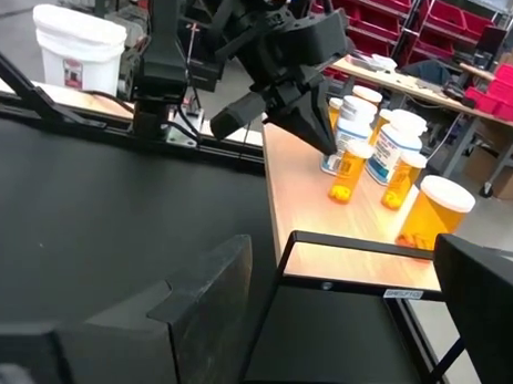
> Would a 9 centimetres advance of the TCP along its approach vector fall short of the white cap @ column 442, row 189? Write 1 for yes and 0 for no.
1
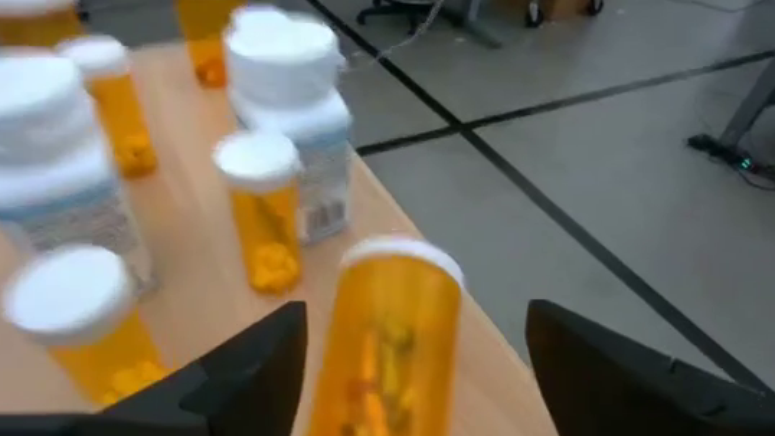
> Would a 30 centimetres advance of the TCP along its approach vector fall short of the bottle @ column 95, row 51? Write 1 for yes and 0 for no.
0
